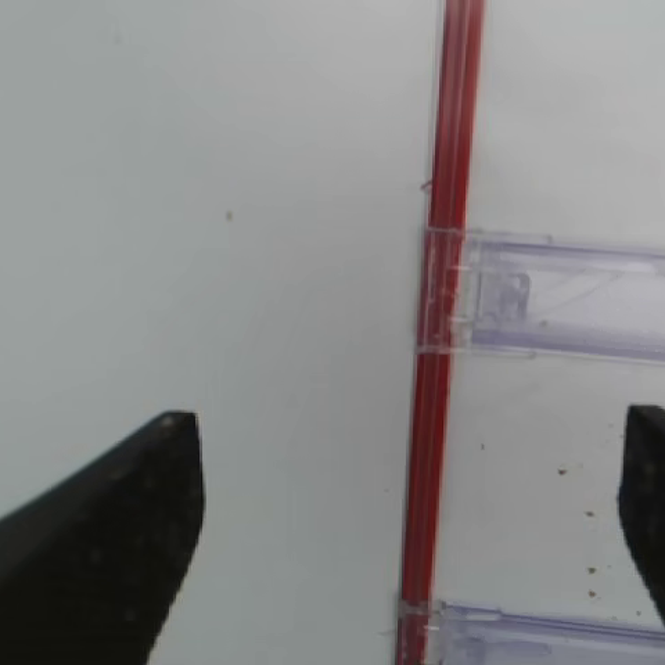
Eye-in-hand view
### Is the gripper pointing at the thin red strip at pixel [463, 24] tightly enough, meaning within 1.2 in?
No

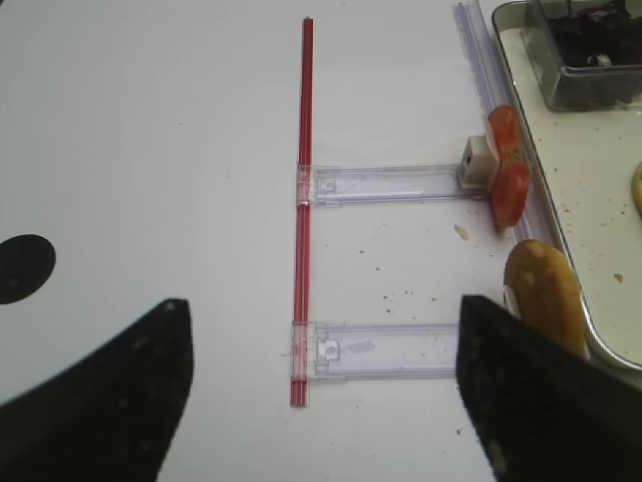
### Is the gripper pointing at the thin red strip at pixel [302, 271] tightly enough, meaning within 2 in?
No

